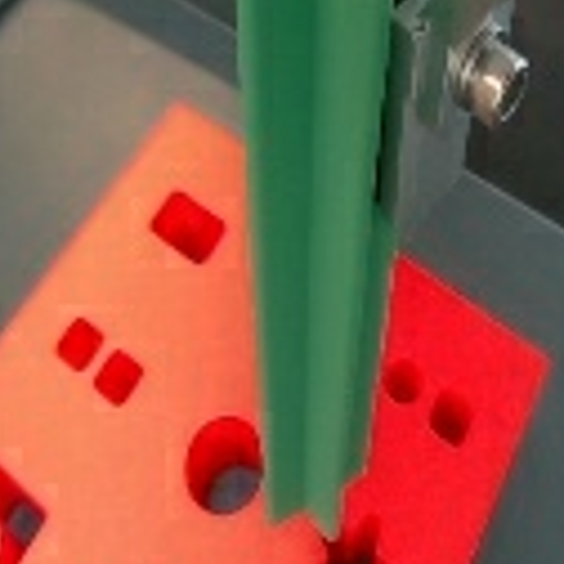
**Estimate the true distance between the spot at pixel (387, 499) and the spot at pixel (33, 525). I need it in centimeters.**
Around 17.3 cm.

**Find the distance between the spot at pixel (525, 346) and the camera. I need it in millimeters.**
Around 332 mm.

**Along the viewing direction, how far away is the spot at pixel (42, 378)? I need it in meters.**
Around 0.339 m.

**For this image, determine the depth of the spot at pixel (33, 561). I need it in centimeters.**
Around 30.5 cm.

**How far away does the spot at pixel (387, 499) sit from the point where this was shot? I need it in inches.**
Around 12.1 in.

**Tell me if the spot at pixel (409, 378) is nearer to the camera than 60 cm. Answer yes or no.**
Yes.

